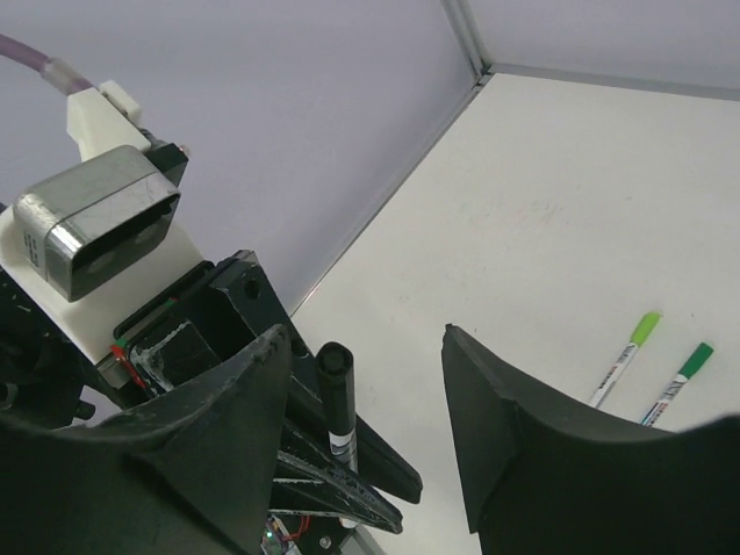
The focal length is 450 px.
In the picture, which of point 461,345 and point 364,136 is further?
point 364,136

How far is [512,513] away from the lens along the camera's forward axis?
0.073 m

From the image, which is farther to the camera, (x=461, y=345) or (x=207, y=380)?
(x=461, y=345)

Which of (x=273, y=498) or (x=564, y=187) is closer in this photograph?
(x=273, y=498)

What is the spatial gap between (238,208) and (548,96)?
1.758 feet

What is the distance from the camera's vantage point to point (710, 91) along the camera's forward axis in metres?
0.597

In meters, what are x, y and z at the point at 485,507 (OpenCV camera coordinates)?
(0.023, 0.046, 0.089)

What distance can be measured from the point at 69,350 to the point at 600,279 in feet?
1.748

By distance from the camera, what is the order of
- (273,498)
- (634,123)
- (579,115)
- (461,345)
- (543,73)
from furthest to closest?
1. (543,73)
2. (579,115)
3. (634,123)
4. (273,498)
5. (461,345)

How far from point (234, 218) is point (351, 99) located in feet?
0.923

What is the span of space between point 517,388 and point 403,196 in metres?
0.717

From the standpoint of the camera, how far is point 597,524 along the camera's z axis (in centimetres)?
5.3

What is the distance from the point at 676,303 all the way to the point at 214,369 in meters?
0.529

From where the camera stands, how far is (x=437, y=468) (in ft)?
1.719

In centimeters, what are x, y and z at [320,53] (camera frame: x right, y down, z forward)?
(-7.7, -34.5, 69.7)

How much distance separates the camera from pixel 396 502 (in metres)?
0.523

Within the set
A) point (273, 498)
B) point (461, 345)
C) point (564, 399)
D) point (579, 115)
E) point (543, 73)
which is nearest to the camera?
point (564, 399)

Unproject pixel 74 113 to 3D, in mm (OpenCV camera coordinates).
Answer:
(-103, -57, 157)

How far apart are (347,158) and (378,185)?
93mm

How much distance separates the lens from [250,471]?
0.305 ft

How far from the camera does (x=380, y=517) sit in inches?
7.02

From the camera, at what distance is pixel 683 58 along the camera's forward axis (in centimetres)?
60.3

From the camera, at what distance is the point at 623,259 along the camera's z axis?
53.7 centimetres
